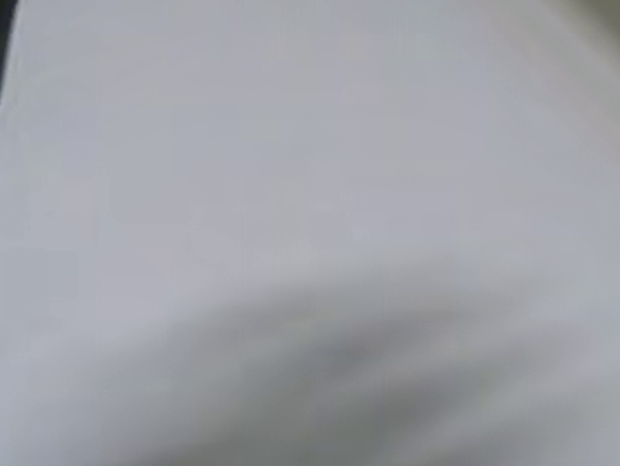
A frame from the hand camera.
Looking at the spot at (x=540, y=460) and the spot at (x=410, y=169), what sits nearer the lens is the spot at (x=540, y=460).
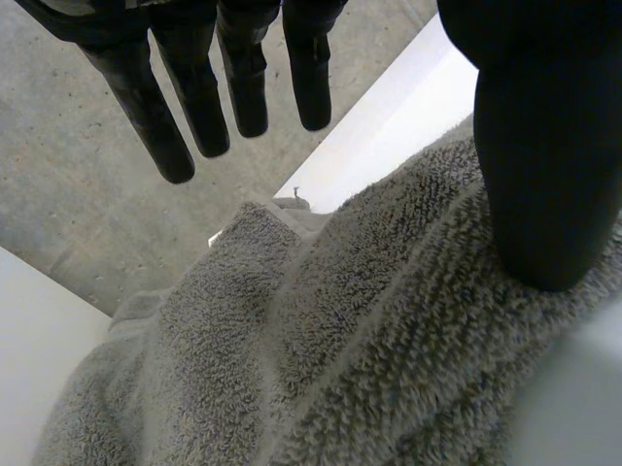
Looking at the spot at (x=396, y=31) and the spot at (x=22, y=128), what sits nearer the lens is the spot at (x=22, y=128).
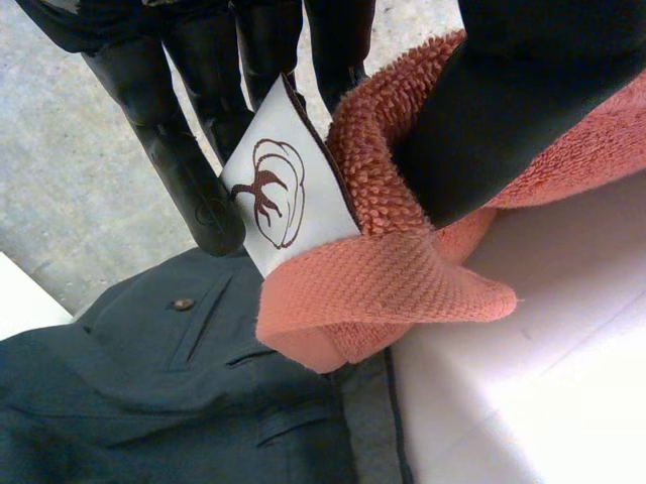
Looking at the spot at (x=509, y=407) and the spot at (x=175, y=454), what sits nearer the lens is the spot at (x=509, y=407).
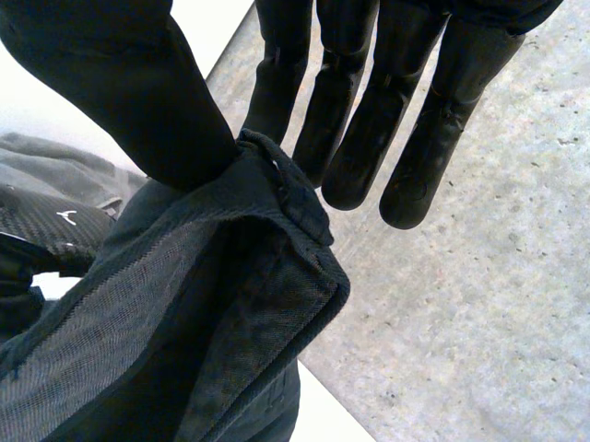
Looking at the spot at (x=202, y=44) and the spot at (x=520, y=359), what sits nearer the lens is the spot at (x=520, y=359).
